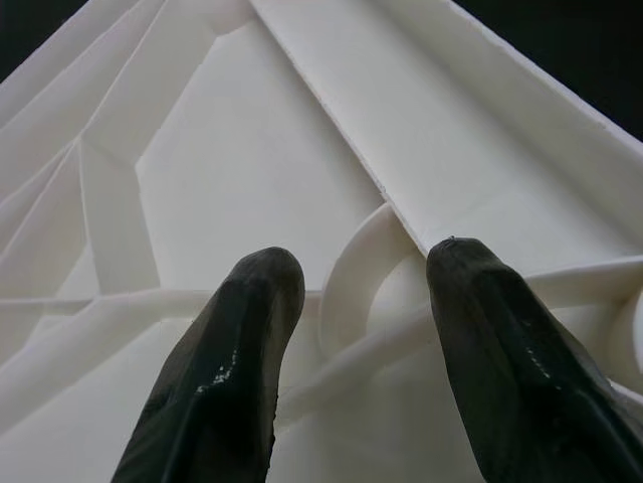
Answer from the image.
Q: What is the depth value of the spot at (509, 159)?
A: roughly 5.0 inches
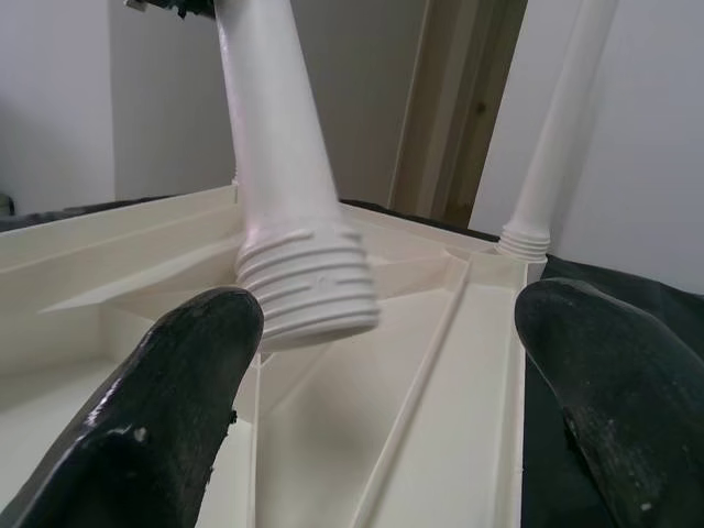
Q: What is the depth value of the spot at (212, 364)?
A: roughly 3.0 inches
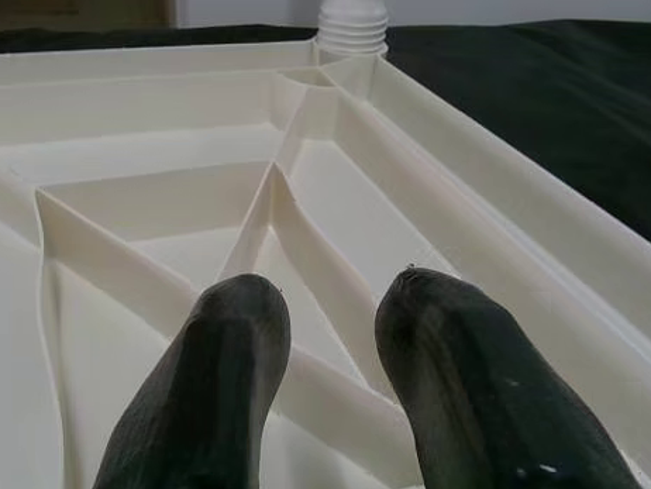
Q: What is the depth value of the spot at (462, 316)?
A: roughly 3.0 inches
